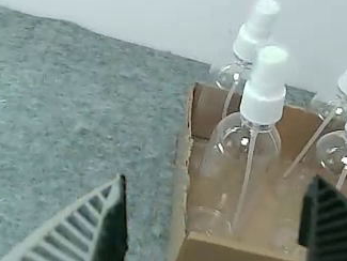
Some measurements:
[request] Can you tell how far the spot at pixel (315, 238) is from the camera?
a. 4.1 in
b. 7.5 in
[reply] a. 4.1 in
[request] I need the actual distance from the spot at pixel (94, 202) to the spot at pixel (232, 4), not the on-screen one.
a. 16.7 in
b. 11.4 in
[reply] a. 16.7 in
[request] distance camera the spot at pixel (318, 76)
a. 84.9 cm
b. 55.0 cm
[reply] b. 55.0 cm
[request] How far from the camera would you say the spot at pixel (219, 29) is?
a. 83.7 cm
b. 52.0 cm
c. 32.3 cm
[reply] b. 52.0 cm
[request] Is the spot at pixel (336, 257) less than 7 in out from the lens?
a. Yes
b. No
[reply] a. Yes
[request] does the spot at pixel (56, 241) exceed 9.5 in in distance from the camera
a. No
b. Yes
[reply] a. No
